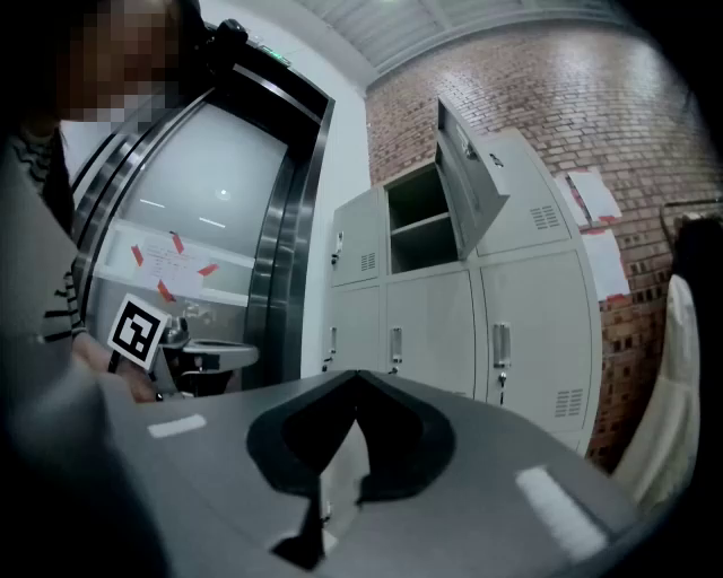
Depth order question: does point <409, 156> come after point <463, 189> going away from the camera? Yes or no?
Answer: Yes
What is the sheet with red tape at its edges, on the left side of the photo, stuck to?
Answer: A glass panel
distance point <409, 156> and the spot @ <463, 182>
(in cm) A rough figure will do.
Answer: 115 cm
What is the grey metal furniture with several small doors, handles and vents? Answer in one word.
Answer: Lockers
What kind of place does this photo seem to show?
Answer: It looks like an indoor room with a brick wall and a white wall.
Would you say point <385, 350> is behind the spot @ <463, 182>, depth-wise, from the camera's view? Yes or no?
Answer: Yes
